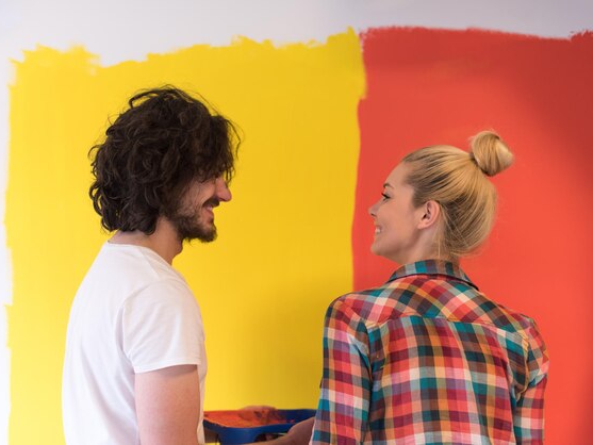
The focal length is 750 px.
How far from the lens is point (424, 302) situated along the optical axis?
1248 mm

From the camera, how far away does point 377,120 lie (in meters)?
1.81

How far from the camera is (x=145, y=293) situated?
41.8 inches

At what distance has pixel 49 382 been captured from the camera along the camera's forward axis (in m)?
1.73

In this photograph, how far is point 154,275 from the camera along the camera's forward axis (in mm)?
1083

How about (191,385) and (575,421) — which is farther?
(575,421)

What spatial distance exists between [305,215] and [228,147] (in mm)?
555

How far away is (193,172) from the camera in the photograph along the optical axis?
1.20 meters

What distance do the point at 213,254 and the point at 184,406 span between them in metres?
0.76

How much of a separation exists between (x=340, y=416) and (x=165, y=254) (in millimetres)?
379

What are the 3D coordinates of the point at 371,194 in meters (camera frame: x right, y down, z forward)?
(0.18, -0.07, 1.80)

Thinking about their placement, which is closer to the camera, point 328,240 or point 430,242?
point 430,242

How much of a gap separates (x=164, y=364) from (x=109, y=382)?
0.39ft

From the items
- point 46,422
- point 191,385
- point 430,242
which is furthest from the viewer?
point 46,422

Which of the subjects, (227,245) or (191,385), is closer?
(191,385)

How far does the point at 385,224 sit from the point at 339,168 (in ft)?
1.40

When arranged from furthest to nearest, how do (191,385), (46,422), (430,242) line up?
(46,422)
(430,242)
(191,385)

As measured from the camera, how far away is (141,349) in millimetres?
1039

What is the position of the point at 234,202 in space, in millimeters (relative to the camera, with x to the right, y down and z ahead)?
(-148, -47, 1789)

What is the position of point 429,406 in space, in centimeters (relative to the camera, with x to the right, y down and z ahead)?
(21, 30, 120)

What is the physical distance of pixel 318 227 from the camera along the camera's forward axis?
1.79 metres

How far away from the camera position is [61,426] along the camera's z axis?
1.73m

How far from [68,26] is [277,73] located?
51 centimetres
